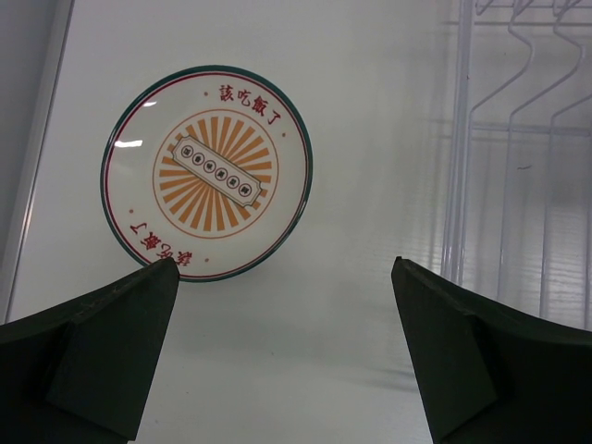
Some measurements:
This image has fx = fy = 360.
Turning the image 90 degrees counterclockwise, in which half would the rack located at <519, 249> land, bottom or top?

Top.

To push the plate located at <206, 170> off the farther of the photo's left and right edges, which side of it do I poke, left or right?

Left.

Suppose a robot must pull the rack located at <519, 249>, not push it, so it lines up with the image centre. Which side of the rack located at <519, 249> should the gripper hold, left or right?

Left.

